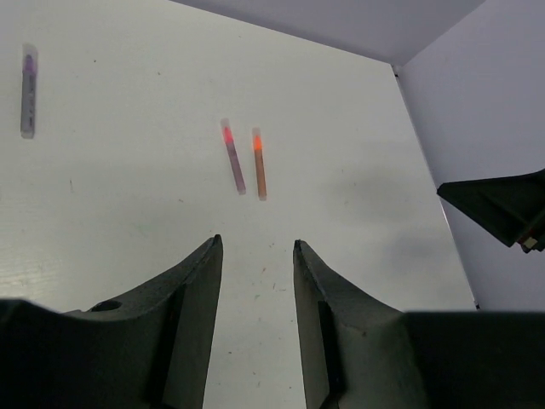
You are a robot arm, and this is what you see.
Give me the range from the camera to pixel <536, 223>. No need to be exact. 28cm
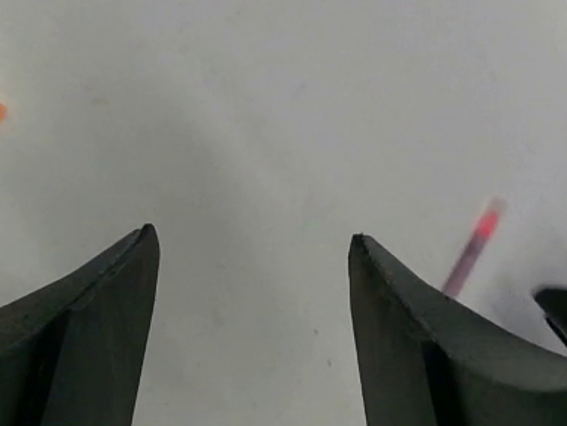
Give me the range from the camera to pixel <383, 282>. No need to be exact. 11cm
